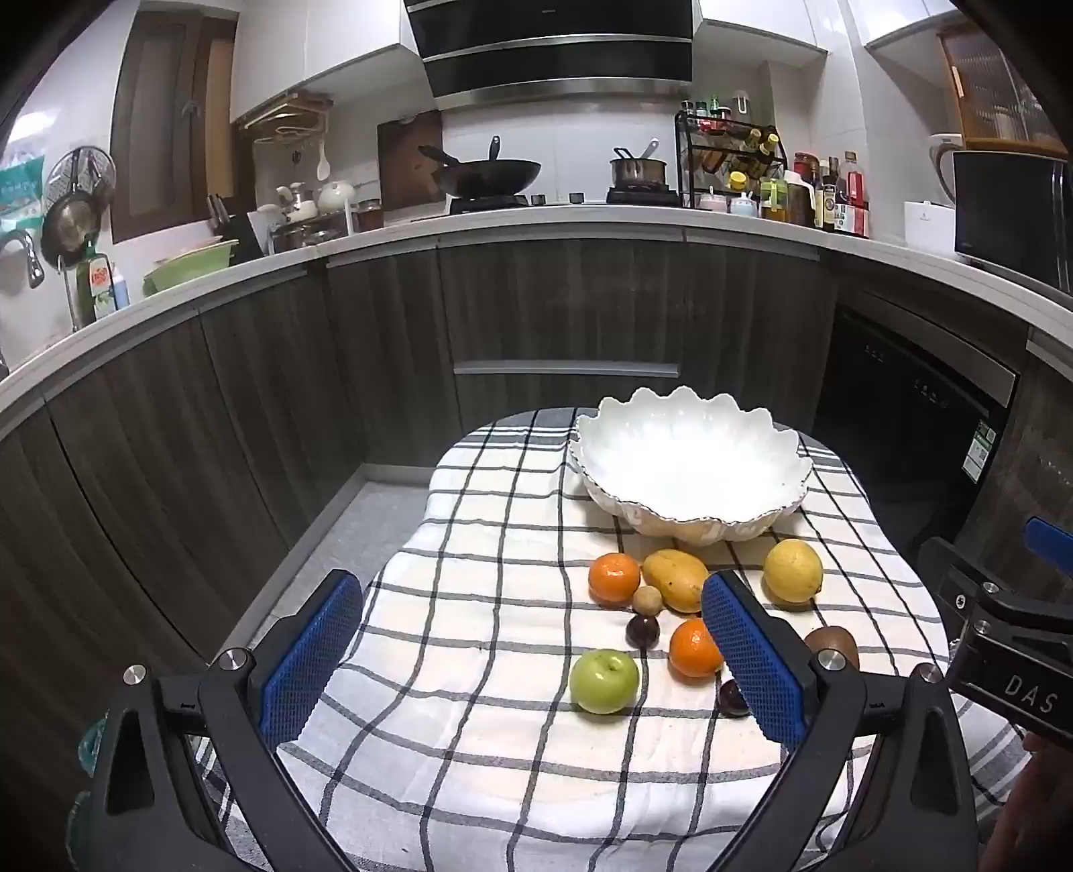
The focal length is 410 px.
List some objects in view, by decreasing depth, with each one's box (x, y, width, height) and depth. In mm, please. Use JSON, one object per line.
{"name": "metal saucepan", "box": [270, 210, 77, 44], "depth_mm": 1238}
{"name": "black frying pan", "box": [418, 136, 123, 63], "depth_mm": 939}
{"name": "metal saucepan", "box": [610, 139, 56, 49], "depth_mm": 909}
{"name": "white scalloped bowl", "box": [569, 386, 243, 159], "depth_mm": 500}
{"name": "orange fruit", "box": [588, 553, 52, 51], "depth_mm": 332}
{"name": "yellow mango", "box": [642, 549, 68, 65], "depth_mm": 322}
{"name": "small tan round fruit", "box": [632, 585, 31, 31], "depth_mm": 319}
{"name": "dark purple round fruit", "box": [626, 614, 34, 35], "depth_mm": 294}
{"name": "yellow lemon", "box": [763, 539, 61, 65], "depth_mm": 294}
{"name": "orange fruit", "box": [669, 617, 55, 61], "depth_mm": 254}
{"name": "green apple", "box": [569, 649, 71, 65], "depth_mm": 235}
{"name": "dark purple round fruit", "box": [718, 679, 32, 39], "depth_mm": 228}
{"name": "brown kiwi", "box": [804, 626, 56, 43], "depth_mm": 221}

